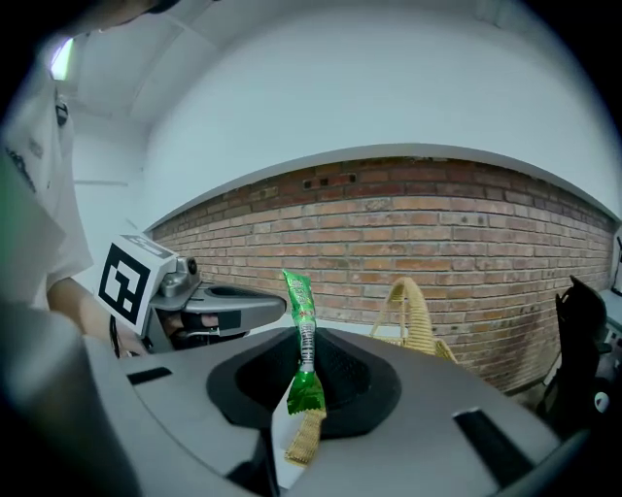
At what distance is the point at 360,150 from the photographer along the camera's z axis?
416mm

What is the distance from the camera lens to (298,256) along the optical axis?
677 mm

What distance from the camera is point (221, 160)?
592 millimetres

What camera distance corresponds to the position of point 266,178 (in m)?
0.678

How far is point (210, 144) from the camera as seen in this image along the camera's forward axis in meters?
0.610

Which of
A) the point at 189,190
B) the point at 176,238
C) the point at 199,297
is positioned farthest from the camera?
the point at 176,238

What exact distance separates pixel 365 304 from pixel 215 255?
95.7cm

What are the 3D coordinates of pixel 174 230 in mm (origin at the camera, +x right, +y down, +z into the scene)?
(-1300, -268, 1119)

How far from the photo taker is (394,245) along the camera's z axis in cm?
52.4

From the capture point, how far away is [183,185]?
74.5cm

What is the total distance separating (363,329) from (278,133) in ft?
2.897

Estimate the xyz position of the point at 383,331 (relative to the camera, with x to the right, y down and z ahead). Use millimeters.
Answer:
(312, 308, 540)

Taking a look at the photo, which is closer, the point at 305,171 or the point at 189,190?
the point at 305,171

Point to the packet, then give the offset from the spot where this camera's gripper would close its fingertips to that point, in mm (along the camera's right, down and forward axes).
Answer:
(301, 319), offset (2, -5, 1)

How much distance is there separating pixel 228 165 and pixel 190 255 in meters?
0.862

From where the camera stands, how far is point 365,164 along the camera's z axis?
51.1 centimetres

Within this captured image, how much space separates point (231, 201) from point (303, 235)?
0.511 m

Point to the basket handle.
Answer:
(417, 315)

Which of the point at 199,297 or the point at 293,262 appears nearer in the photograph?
the point at 199,297
